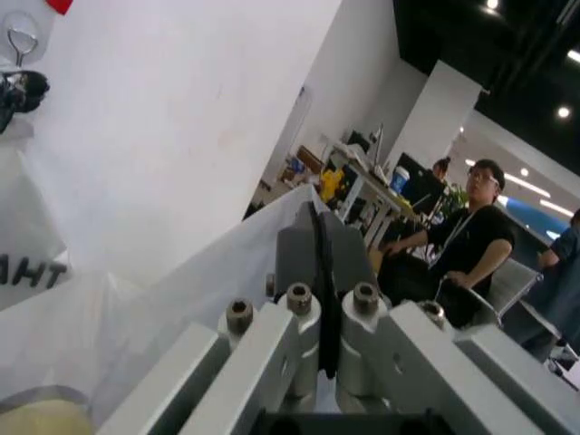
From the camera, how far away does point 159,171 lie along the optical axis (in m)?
0.467

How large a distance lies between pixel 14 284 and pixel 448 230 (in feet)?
7.010

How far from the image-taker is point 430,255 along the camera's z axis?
78.86 inches

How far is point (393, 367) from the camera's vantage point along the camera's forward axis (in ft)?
0.253

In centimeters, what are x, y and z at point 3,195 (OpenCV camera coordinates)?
(-29.5, -1.9, 29.6)

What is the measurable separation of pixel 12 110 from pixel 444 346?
363 mm

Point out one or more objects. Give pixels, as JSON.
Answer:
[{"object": "film", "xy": [136, 309]}]

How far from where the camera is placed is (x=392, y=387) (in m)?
0.078

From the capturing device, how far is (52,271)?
0.369 m

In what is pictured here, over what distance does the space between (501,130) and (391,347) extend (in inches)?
246.28

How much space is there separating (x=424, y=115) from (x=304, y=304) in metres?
5.675

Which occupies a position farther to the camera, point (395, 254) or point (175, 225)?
point (395, 254)

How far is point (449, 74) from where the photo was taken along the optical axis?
499.1cm

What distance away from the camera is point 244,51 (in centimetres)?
49.9

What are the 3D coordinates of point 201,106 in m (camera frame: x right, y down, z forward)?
(-0.144, -0.139, 0.477)

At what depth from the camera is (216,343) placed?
0.253 feet

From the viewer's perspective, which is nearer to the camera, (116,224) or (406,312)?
(406,312)

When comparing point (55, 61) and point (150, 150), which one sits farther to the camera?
point (150, 150)
